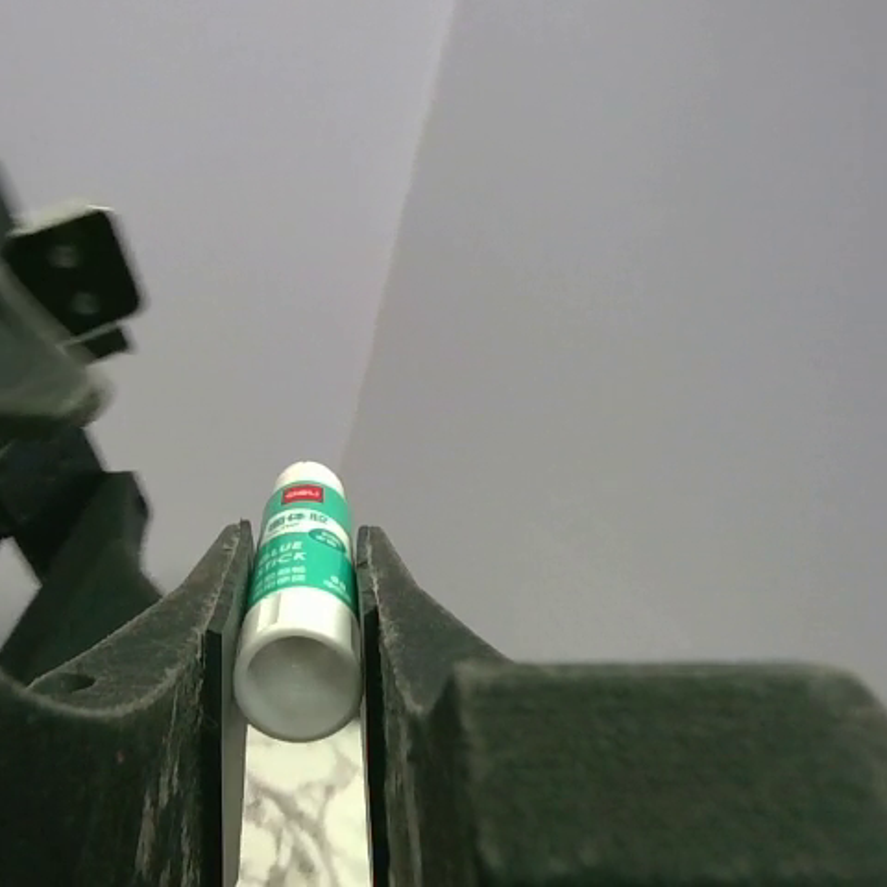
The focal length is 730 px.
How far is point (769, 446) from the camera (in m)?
0.53
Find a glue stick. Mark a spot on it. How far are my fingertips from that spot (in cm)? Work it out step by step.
Where the fingertips would meet: at (313, 543), depth ≈ 14.9 cm
Glue stick: at (296, 669), depth ≈ 10.4 cm
Ahead = object depth − fingertip depth = 10.4 − 14.9 = -4.5 cm
Right of the fingertips ≈ -0.1 cm
Down from the fingertips ≈ 1.2 cm
Straight-line distance = √(ahead² + right² + down²) = √((-4.5)² + (-0.1)² + 1.2²) = 4.7 cm
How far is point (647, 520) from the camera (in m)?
0.60
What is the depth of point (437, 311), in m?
0.77
